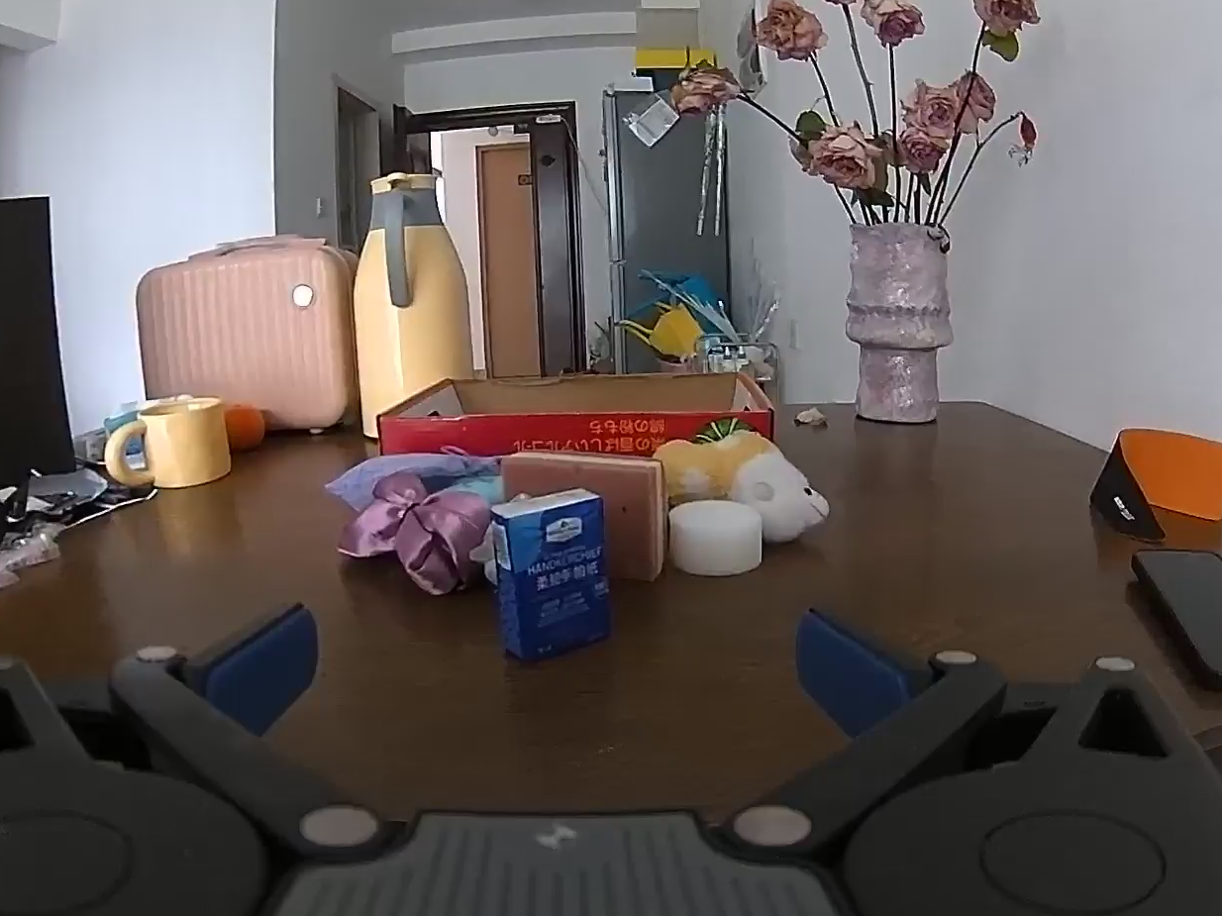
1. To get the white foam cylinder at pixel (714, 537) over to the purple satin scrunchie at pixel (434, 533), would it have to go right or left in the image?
Left
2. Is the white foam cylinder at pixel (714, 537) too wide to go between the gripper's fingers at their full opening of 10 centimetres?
No
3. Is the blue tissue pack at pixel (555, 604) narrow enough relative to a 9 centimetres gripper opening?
Yes
